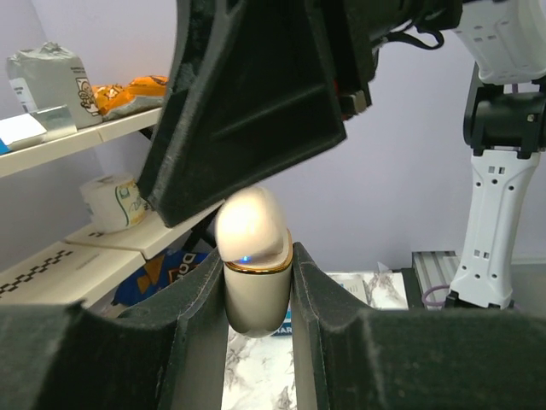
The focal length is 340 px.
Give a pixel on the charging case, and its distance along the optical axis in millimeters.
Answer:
(252, 273), 100 millimeters

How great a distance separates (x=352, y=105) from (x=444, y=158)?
0.625 m

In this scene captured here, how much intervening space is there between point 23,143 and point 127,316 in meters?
0.431

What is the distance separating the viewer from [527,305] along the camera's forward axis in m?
0.587

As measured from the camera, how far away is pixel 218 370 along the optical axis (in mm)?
110

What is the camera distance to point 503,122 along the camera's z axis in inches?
14.61

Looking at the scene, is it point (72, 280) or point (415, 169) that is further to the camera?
point (415, 169)

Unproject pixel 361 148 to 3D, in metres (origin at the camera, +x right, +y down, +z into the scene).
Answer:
(0.180, -0.128, 0.700)

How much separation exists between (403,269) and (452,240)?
12.6cm

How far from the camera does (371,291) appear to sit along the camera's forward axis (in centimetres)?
70.1

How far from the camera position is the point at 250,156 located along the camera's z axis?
0.438ft

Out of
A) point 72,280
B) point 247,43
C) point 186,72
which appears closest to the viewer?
point 247,43

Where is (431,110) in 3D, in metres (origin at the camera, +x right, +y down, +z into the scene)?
(0.302, -0.191, 0.643)

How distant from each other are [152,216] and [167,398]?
667mm

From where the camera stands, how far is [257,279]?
0.101 meters

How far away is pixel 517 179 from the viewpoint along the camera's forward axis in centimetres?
37.4

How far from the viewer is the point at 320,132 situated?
0.451ft

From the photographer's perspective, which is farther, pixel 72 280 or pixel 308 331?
pixel 72 280
